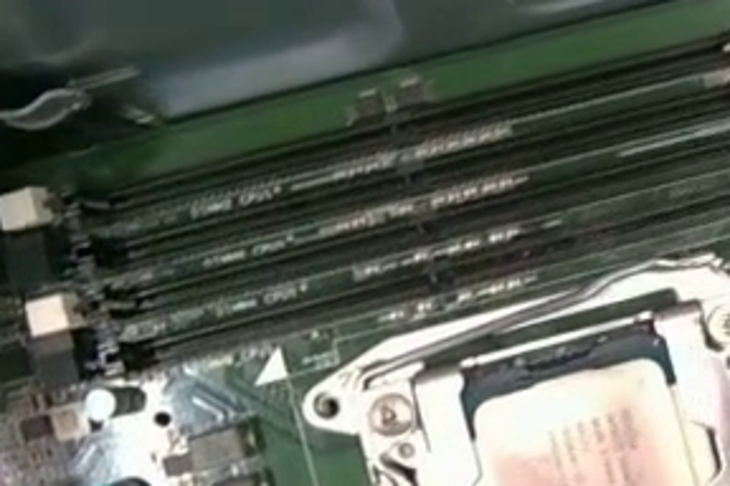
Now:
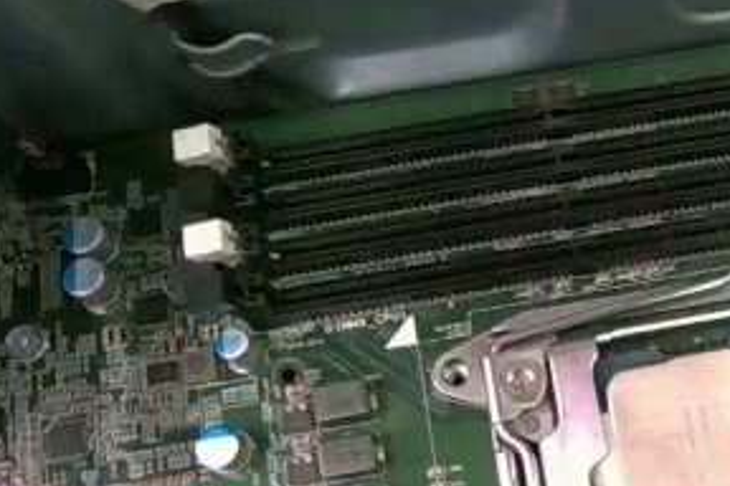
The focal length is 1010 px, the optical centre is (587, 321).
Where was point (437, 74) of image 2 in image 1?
[273, 83]
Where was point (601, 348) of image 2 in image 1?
[467, 373]
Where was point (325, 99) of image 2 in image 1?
[159, 118]
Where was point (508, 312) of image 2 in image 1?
[374, 339]
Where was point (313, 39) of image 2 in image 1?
[129, 68]
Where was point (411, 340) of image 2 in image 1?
[281, 374]
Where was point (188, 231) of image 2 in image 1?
[31, 308]
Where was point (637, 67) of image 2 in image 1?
[485, 57]
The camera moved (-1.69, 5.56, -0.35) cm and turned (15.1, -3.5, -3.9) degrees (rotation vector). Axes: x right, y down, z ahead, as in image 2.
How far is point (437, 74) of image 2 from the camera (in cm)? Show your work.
Match in image 1: (273, 83)
Lens distortion: small
Without the rotation = (273, 83) rotated by (-15.1, 3.5, 3.9) degrees = (355, 337)
Disparity in y = 337 - 74 = 263 px
Pixels from centre = 337 - 321 = 16 px
Depth = (focal length * move down - pixels from centre * move ahead) / disparity = (1010 * 5.56 - 16 * (-0.35)) / 263 = (5615.6 - (-5.6)) / 263 = 5621.2 / 263 = 21.4 cm
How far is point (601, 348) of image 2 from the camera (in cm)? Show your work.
Match in image 1: (467, 373)
Lens distortion: small
Without the rotation = (467, 373) rotated by (-15.1, 3.5, 3.9) degrees = (512, 642)
Disparity in y = 642 - 348 = 294 px
Pixels from centre = 642 - 321 = 321 px
Depth = (focal length * move down - pixels from centre * move ahead) / disparity = (1010 * 5.56 - 321 * (-0.35)) / 294 = (5615.6 - (-112.35)) / 294 = 5727.95 / 294 = 19.5 cm
